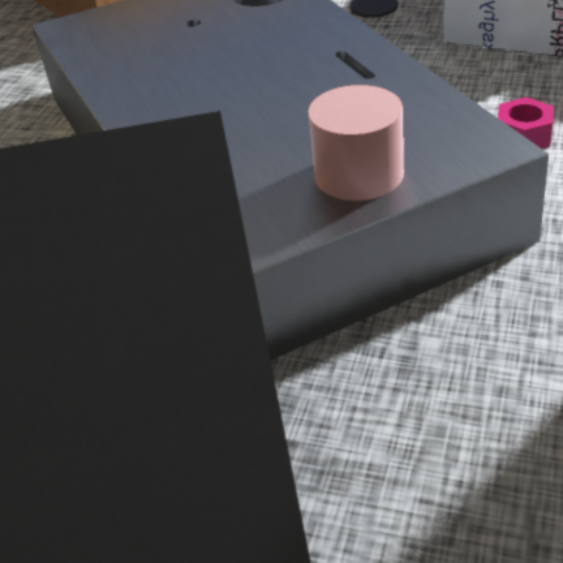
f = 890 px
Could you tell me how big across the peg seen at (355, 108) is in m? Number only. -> 0.026
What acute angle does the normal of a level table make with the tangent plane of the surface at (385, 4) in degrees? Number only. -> 88
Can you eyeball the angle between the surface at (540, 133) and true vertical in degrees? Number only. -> 1
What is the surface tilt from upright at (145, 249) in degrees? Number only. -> 54
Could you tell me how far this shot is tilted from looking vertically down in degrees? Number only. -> 49
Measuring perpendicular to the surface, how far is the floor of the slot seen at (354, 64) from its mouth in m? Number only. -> 0.003
